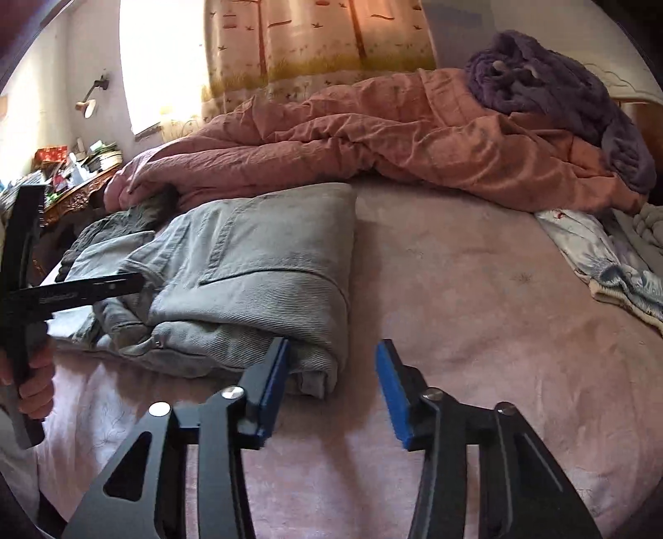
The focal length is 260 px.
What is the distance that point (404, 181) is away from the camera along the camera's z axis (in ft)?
1.337

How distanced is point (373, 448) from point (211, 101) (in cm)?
147.1

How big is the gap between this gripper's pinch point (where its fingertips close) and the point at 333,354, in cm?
0.4

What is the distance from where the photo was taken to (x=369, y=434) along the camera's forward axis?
114 mm

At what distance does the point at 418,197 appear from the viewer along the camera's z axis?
0.364 m

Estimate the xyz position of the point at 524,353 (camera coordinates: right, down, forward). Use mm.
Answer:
(134, 52, 133)

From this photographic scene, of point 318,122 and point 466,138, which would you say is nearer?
point 466,138

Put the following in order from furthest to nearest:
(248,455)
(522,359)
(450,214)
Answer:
(450,214) > (522,359) > (248,455)

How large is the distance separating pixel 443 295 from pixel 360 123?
34.6 centimetres

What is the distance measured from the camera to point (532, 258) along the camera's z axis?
0.209 meters

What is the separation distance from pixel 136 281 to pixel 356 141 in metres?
0.393

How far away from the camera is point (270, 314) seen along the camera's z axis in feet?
0.430

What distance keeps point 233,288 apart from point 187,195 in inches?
18.34

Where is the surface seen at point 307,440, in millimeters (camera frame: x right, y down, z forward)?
(-12, 85, 114)

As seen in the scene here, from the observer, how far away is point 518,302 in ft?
0.556

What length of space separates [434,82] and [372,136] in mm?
375

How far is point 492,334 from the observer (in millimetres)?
153

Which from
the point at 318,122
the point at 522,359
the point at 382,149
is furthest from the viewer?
the point at 318,122

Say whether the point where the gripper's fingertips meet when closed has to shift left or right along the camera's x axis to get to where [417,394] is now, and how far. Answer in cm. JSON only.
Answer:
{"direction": "right", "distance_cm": 2.8}

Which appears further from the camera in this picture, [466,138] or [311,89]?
[311,89]

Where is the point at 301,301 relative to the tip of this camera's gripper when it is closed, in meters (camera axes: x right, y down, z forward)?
(-0.017, -0.024, 0.011)

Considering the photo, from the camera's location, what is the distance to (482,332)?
156 millimetres

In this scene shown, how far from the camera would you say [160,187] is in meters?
0.488

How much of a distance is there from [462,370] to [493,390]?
2.5 centimetres

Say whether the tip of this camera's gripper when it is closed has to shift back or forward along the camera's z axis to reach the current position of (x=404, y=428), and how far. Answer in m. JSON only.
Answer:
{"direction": "back", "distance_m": 0.063}

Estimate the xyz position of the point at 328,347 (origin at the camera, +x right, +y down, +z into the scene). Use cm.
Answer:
(-0.2, 3.6, 13.0)

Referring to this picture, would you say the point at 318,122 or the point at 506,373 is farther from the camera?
the point at 318,122
